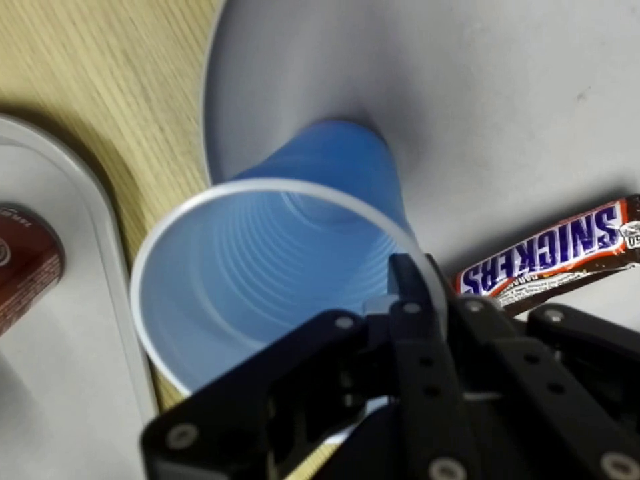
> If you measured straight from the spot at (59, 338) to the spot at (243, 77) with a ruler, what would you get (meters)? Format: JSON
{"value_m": 0.211}
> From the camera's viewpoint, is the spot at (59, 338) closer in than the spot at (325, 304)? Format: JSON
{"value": false}
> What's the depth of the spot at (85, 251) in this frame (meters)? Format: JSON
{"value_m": 0.278}
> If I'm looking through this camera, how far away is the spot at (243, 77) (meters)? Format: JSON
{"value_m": 0.219}
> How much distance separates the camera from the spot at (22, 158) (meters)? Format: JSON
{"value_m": 0.255}
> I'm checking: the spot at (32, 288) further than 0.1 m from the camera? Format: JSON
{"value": true}
